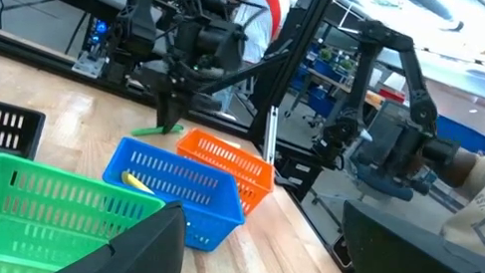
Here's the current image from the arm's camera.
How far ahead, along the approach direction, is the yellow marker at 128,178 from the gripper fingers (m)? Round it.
Roughly 0.26m.

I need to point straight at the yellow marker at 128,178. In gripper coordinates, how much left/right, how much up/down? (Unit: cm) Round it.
Move the gripper 14cm left and 10cm down.

